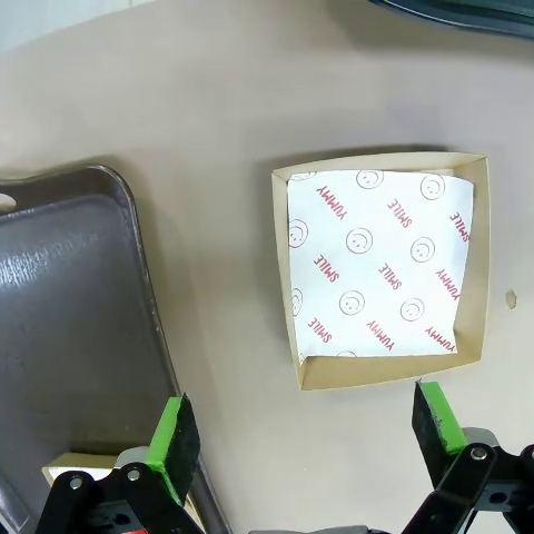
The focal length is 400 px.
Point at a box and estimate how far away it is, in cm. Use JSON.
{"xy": [320, 372], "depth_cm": 27.1}
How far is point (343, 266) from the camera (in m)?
0.27
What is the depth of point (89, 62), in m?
0.21
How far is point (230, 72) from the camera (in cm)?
22.5
